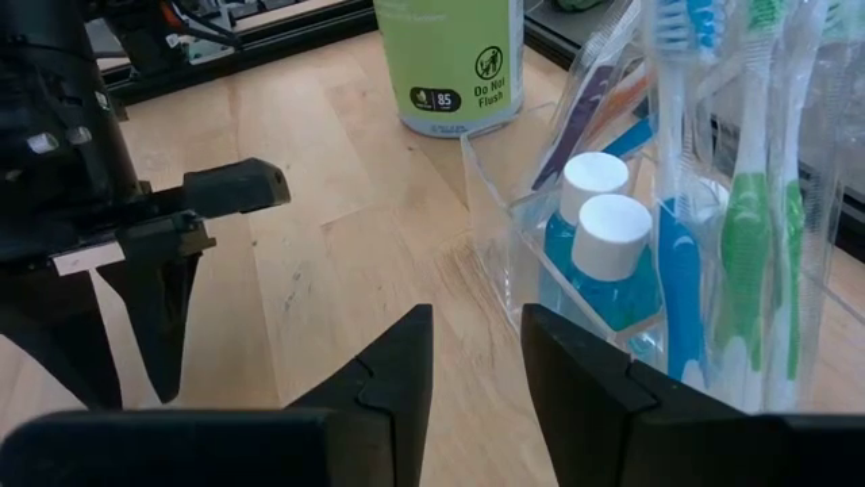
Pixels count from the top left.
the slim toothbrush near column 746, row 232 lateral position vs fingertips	Right: 8 cm
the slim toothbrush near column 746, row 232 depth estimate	12 cm
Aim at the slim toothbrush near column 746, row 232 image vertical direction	Up
